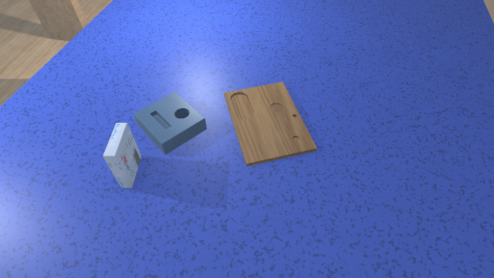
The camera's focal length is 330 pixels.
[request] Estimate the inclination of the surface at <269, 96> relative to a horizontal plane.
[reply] 0 deg
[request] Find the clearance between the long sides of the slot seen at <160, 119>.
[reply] 0.6 inches
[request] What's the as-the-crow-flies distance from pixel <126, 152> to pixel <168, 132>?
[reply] 3.8 inches
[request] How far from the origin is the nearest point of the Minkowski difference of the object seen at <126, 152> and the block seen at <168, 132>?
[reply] 1.4 inches
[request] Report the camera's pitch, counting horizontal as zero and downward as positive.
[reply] 49 deg
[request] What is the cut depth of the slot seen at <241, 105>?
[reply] 0.3 inches
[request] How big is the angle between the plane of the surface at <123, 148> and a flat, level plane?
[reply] 90 deg
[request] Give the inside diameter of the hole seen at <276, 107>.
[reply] 1.1 inches
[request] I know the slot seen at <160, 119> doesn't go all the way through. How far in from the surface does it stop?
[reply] 0.4 inches
